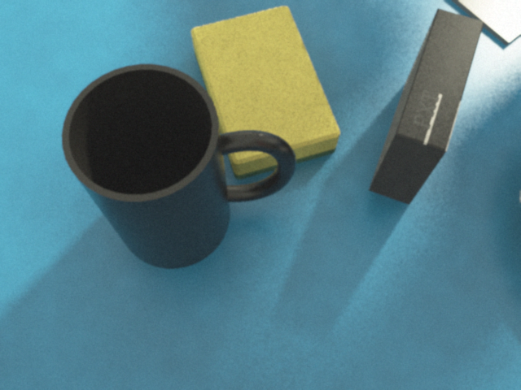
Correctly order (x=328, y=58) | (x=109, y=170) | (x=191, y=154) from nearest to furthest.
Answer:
(x=109, y=170)
(x=191, y=154)
(x=328, y=58)

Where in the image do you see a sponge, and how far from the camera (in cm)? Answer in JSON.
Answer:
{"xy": [264, 86], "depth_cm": 34.3}

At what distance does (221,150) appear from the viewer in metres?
0.256

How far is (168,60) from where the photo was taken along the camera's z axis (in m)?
0.380

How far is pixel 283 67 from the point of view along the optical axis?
34.9 cm

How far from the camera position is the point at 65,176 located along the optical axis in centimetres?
34.7

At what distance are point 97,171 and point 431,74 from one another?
0.584ft

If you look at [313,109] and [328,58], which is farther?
[328,58]

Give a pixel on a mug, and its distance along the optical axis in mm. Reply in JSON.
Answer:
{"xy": [155, 151], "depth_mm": 324}

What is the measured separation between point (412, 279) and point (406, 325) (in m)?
0.027

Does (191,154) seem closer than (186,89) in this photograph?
No

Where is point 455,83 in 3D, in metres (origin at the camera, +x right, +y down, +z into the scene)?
(0.100, -0.058, 0.288)

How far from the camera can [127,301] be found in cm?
31.8

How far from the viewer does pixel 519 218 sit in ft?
1.109

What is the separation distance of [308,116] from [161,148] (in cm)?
8.9

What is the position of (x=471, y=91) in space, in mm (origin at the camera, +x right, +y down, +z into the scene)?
(140, -69, 372)

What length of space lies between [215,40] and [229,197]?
110 mm

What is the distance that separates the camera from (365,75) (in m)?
0.376

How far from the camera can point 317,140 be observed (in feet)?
1.084
